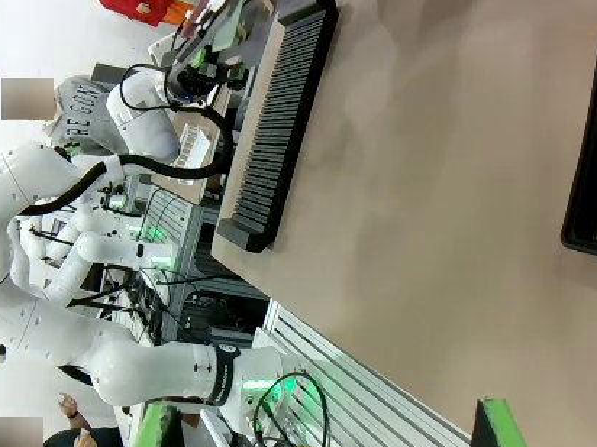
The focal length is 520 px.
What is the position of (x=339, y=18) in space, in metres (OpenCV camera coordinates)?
(0.071, -0.363, 0.868)

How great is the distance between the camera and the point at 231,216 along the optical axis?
1069mm

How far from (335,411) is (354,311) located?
323mm

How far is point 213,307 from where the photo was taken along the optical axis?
100.29 inches

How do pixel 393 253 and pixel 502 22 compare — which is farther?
pixel 393 253

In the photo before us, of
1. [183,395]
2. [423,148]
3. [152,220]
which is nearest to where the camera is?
[423,148]

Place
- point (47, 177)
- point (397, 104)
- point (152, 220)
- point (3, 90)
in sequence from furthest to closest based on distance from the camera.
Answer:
point (3, 90), point (152, 220), point (47, 177), point (397, 104)

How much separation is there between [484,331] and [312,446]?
1.879 feet

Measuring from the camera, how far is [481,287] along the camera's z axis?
46.9 centimetres

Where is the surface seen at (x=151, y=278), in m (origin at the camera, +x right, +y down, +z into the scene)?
(-0.607, 0.221, 2.079)

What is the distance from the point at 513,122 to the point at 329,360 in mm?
600

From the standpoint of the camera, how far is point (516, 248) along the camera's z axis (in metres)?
0.444

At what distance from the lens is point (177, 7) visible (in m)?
4.324

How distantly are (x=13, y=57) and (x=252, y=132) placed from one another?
14.085 feet

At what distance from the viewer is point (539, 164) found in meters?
0.437

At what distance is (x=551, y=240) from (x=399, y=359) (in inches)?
8.80

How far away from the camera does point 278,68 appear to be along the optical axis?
1.009 meters

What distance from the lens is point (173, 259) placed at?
2074 millimetres

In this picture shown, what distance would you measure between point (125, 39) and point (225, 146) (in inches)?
129.06

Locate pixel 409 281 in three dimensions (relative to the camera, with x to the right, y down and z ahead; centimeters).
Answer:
(12.3, 6.3, 56.5)

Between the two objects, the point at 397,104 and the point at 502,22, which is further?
the point at 397,104

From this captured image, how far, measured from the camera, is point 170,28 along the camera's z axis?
484.5 cm

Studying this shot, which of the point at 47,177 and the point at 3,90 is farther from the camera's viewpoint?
the point at 3,90
